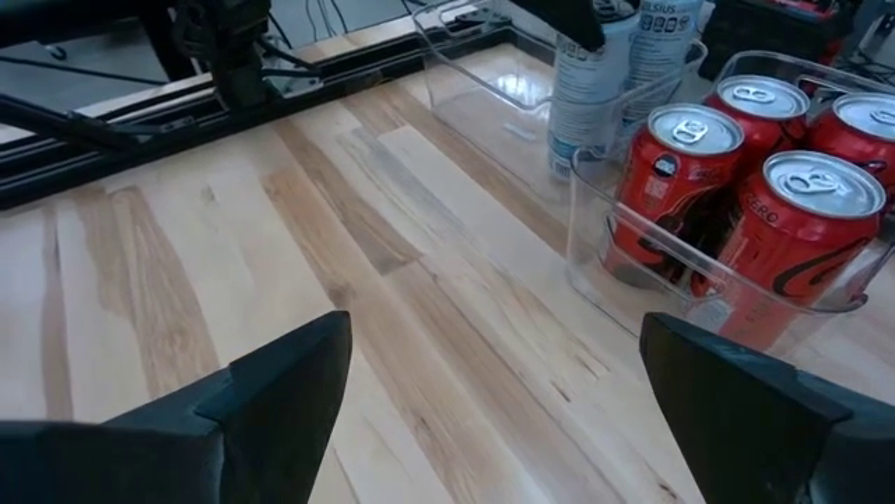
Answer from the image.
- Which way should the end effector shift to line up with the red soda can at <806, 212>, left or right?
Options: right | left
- right
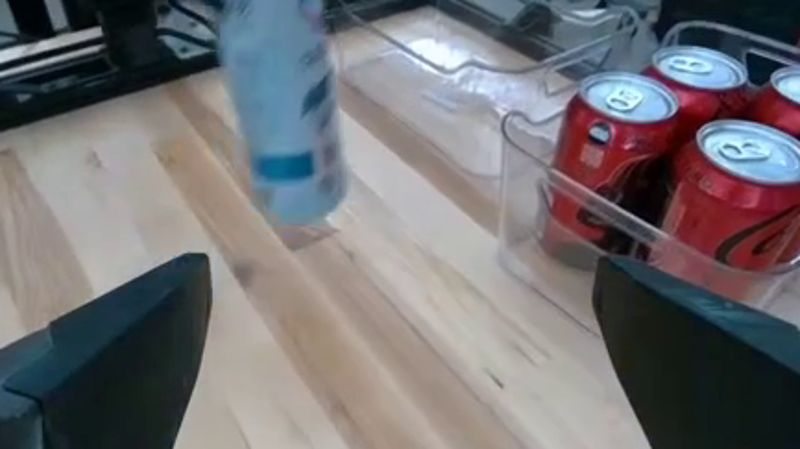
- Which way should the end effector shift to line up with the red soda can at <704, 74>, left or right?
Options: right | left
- right
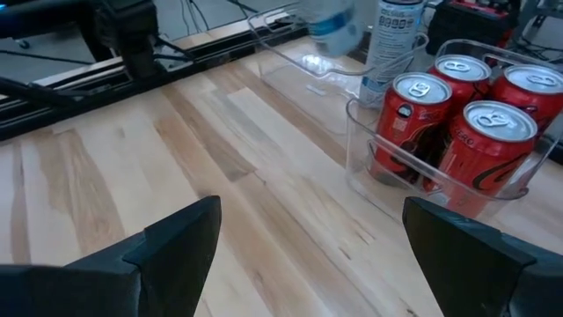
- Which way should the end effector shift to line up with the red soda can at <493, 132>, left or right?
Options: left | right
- right
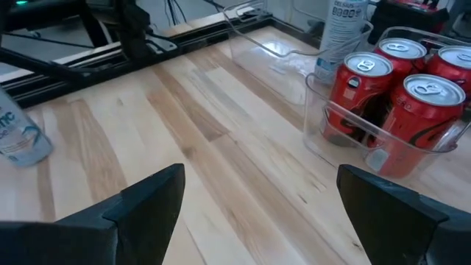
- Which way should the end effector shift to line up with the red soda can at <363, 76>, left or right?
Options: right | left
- right
